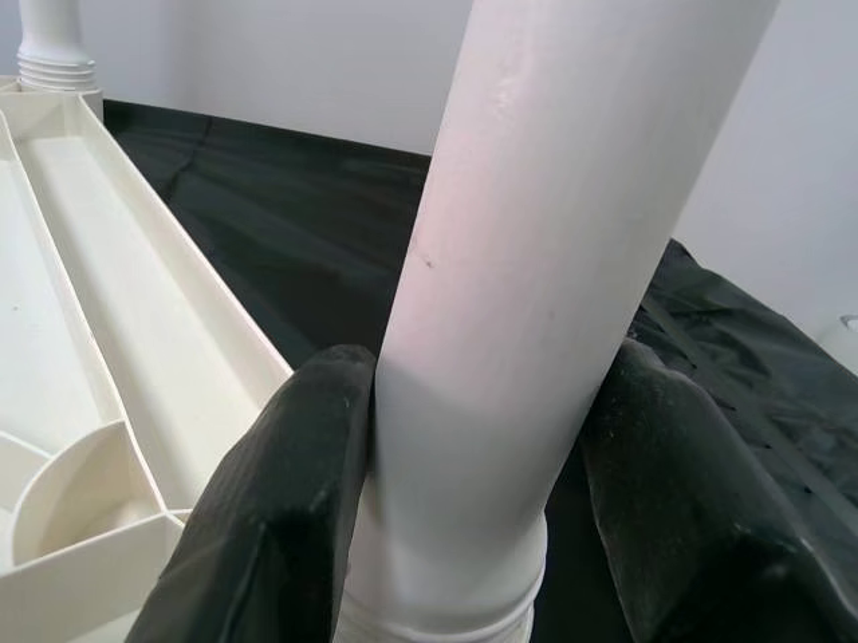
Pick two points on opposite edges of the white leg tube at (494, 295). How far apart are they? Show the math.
True size ≈ 3.2 cm
Endpoints: (406, 261), (617, 344)
Apparent size = √((617 − 406)² + (344 − 261)²) = 227 px
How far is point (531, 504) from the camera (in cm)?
8.4
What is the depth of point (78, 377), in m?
0.194
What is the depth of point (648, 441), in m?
0.067
